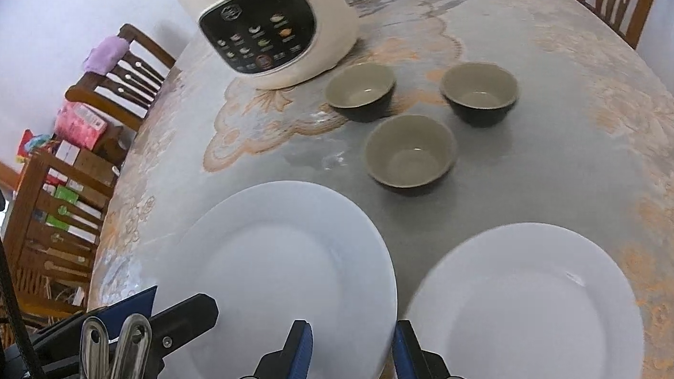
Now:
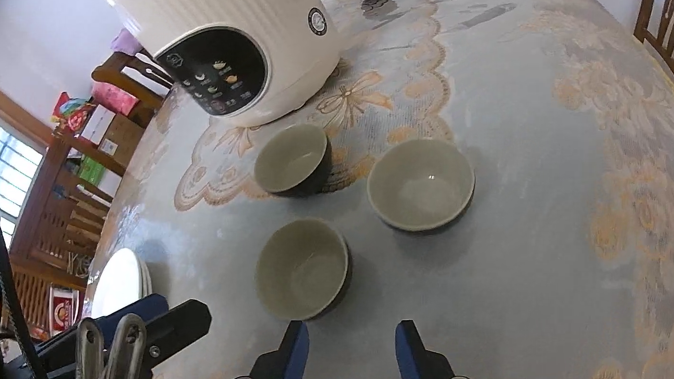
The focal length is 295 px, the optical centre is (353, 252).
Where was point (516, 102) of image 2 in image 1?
[512, 49]
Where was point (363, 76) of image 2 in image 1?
[385, 41]
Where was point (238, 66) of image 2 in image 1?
[294, 20]
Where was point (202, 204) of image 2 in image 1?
[244, 157]
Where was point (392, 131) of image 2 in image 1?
[428, 73]
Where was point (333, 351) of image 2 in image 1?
[445, 226]
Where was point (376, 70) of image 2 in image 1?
[394, 37]
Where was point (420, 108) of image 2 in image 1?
[444, 57]
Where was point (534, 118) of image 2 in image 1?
[528, 58]
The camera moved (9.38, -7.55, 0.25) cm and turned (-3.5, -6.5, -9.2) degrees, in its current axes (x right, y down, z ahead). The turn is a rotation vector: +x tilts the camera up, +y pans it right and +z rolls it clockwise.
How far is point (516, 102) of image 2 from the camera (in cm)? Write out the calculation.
Match in image 1: (512, 49)
Lens distortion: too large to triangulate
Estimated depth ≈ 17.9 cm
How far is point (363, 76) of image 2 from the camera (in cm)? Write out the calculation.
Match in image 1: (385, 41)
Lens distortion: too large to triangulate
Estimated depth ≈ 24.6 cm
